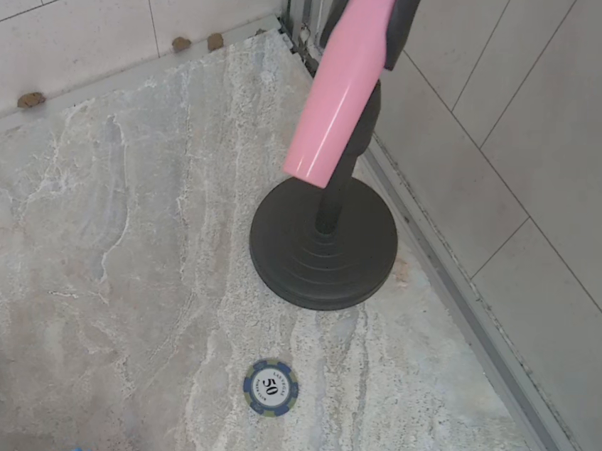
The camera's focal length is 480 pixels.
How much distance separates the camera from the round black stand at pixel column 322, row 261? Around 38 centimetres.
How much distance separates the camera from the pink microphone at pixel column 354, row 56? Around 23 centimetres.
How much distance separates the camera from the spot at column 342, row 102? Around 23 centimetres.
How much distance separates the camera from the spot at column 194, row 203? Around 42 centimetres.
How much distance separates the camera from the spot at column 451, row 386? Around 37 centimetres.
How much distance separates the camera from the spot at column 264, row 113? Around 48 centimetres.
